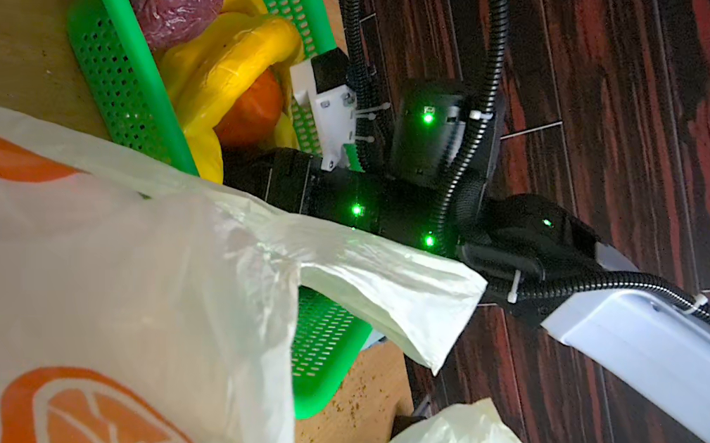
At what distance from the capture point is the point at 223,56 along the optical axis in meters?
0.328

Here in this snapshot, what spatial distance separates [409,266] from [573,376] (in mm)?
619

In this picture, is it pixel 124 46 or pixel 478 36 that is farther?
pixel 478 36

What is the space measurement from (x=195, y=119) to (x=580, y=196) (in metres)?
0.549

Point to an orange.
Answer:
(252, 107)

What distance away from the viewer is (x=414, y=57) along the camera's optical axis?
0.757 metres

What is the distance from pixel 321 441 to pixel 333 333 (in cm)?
17.2

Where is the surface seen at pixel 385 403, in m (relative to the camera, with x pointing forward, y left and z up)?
(0.694, -0.040, -0.248)

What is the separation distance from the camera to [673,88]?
2.109ft

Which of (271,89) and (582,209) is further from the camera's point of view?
(582,209)

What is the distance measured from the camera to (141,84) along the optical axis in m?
0.264

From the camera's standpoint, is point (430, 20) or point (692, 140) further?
point (430, 20)

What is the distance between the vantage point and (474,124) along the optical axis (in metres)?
0.329

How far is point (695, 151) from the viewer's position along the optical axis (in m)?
0.642

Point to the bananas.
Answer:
(227, 67)

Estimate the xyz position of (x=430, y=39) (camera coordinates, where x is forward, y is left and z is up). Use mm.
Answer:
(745, -103, 248)

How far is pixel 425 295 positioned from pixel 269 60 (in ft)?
0.762

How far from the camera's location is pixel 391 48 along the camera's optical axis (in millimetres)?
770

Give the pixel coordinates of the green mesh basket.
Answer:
[125,97]

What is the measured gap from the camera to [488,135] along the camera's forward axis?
337 millimetres
